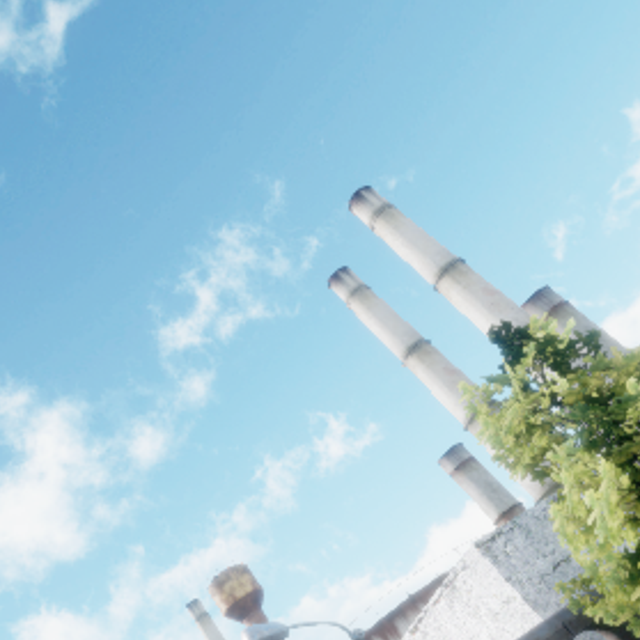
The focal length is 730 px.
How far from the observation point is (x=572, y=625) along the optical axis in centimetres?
1684

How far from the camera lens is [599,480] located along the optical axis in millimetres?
14914

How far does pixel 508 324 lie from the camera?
15980 mm

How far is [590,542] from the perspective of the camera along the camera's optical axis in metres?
15.8

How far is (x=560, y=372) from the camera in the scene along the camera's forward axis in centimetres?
1596

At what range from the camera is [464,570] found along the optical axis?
21.0 m

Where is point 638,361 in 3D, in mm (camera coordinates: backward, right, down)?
(-15865, 5973, 1009)

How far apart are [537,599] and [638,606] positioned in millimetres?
5111

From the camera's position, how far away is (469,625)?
2168cm

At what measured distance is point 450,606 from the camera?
22.1m

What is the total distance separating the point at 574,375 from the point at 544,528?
7.45 metres

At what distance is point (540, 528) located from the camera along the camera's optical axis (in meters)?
21.1

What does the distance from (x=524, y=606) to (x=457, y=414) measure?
30.0 m

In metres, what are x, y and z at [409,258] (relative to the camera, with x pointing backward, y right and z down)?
(-48.37, 4.94, -3.34)

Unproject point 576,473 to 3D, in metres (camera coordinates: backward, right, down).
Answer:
(-14.73, 4.62, 3.05)
